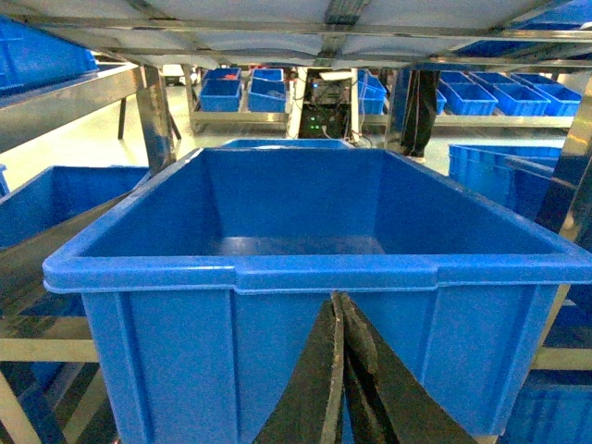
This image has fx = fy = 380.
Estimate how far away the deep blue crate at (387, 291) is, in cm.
24.2
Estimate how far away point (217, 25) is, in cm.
47.1
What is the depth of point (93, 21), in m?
0.467
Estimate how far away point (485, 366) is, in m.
0.275
